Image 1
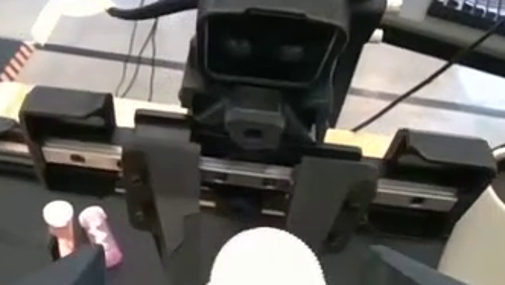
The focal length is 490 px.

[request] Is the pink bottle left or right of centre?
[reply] left
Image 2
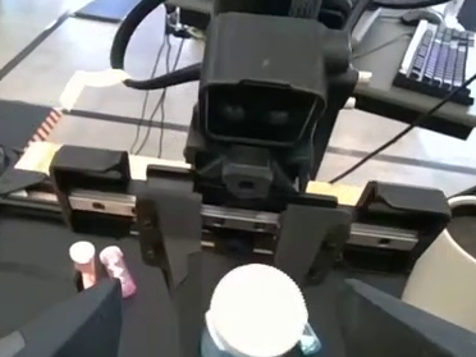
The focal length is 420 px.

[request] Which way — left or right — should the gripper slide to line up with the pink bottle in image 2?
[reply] left
